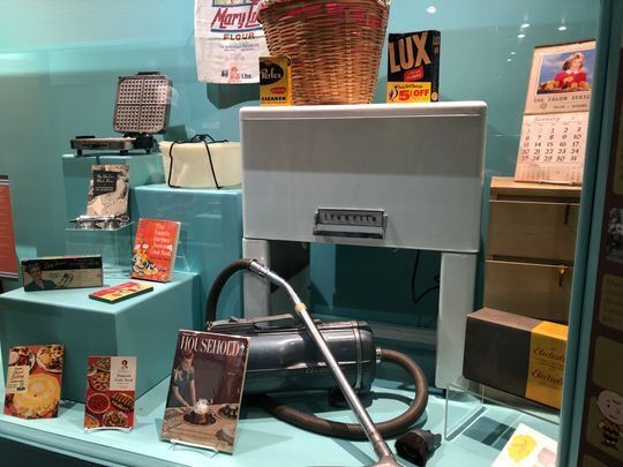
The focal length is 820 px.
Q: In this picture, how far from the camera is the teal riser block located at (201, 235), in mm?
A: 2921 mm
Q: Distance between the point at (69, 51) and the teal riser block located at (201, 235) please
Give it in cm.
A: 115.5 cm
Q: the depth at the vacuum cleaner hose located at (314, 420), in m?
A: 2.455 m
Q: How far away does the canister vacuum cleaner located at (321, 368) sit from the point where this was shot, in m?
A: 2.494 m
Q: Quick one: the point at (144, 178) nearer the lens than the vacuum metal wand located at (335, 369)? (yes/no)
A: no
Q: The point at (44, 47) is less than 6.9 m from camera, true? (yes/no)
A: yes
